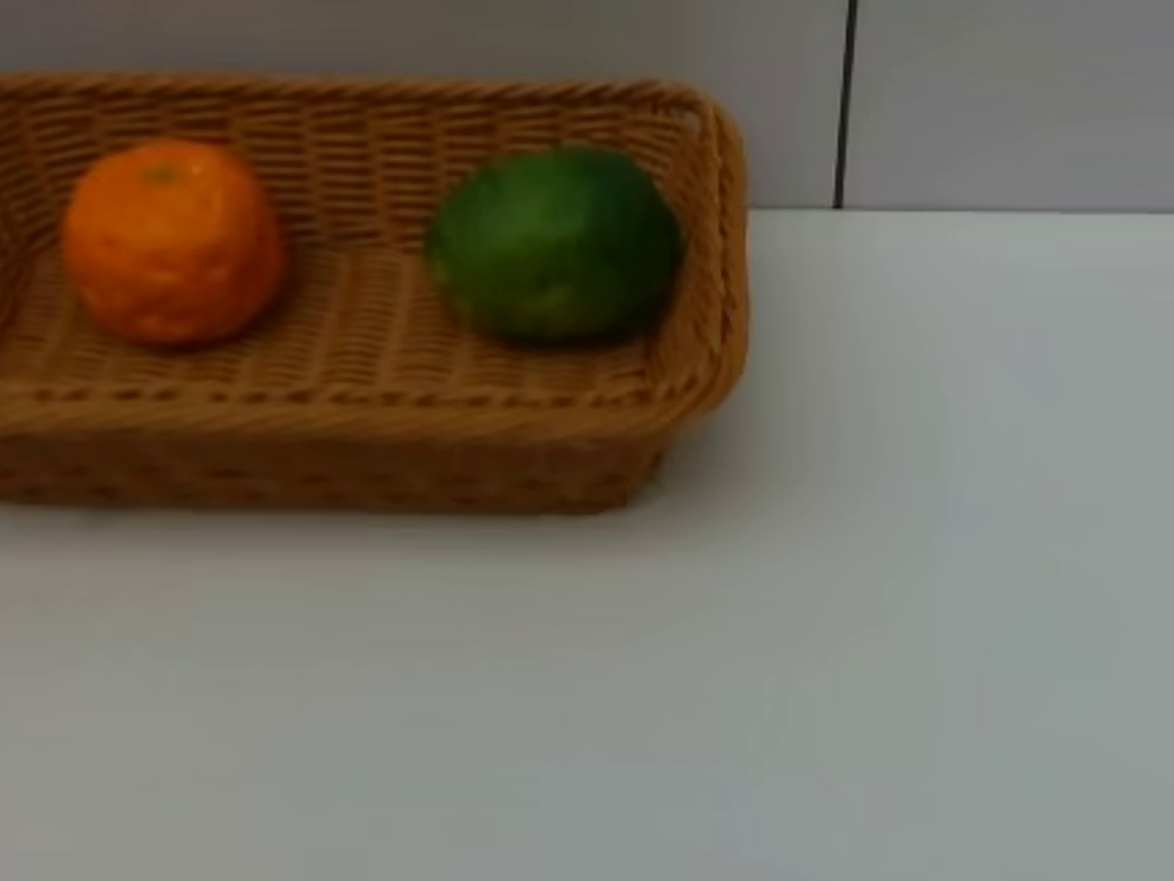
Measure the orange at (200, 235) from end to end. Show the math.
Actual span ~ 7.1 cm
Edge pixels: (71, 279), (272, 212)
Span in pixels = sqrt((272 - 71)**2 + (279 - 212)**2) = 212 px
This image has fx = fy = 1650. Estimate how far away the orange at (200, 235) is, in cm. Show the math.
Depth = focal length * actual span / span in pixels = 1650 * 7.1 / 212 = 55.3 cm
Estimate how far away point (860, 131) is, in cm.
63.9
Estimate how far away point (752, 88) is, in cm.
62.9
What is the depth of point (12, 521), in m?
0.537
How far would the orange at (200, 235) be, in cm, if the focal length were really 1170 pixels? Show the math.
Depth = focal length * actual span / span in pixels = 1170 * 7.1 / 212 = 39.2 cm
